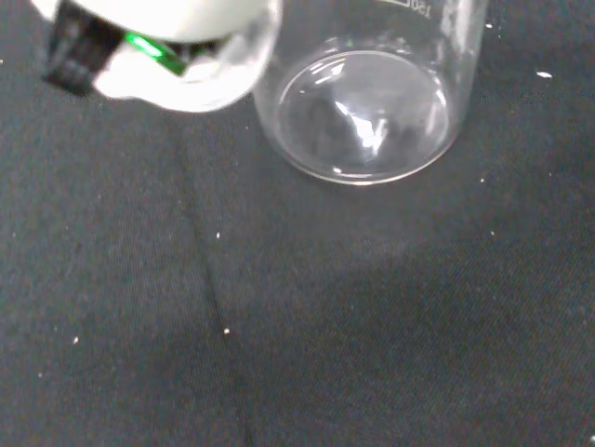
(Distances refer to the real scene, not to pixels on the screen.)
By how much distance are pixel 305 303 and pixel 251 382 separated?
0.082ft

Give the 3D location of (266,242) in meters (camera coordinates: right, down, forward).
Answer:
(-0.010, 0.005, 0.163)

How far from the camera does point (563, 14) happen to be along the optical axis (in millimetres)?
205

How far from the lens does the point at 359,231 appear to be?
6.43 inches

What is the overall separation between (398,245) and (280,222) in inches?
1.36

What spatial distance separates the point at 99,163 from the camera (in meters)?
0.183

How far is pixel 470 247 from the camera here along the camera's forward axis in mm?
158

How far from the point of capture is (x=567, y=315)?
0.146 meters

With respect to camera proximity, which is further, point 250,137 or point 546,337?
point 250,137

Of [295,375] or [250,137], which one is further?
[250,137]

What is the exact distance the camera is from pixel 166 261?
16.2 cm

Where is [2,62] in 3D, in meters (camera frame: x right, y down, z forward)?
(-0.109, -0.059, 0.211)

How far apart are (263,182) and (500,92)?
84 millimetres

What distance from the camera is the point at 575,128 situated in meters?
0.177

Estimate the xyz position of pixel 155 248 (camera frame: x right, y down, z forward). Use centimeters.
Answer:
(-4.2, 0.7, 16.5)

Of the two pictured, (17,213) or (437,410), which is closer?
(437,410)

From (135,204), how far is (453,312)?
0.098 meters

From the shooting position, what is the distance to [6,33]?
0.219 meters

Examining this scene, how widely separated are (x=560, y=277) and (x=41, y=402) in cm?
13.7

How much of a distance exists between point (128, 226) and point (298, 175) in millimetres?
53

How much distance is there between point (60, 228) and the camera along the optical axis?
0.559 ft
